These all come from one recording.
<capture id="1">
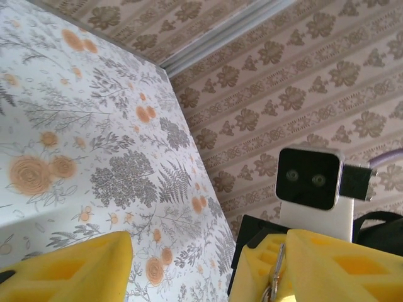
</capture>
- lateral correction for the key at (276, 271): Right
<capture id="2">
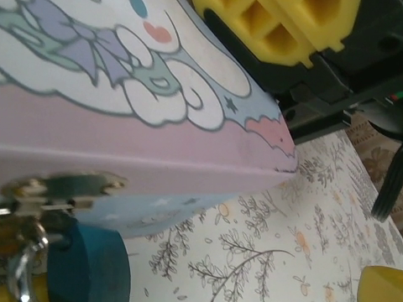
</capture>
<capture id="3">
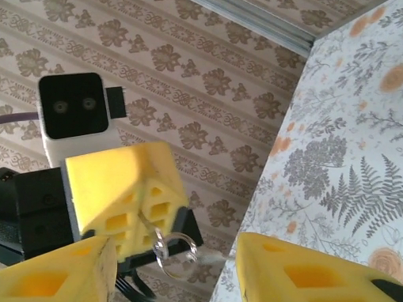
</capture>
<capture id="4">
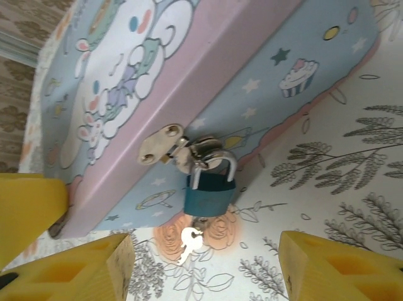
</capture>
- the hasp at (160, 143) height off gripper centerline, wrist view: 4 cm up
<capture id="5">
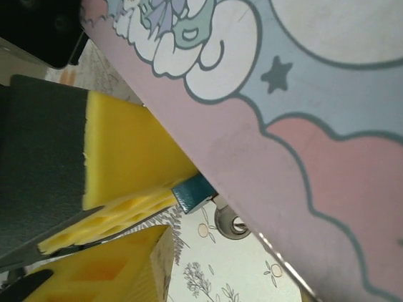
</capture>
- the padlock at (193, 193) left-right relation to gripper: Left
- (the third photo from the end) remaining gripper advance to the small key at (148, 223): 4 cm
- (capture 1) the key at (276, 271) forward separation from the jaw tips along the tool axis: 1 cm
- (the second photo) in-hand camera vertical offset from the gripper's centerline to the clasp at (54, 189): 4 cm up
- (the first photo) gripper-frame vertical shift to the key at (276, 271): 3 cm down
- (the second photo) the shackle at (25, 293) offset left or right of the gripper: 4 cm left
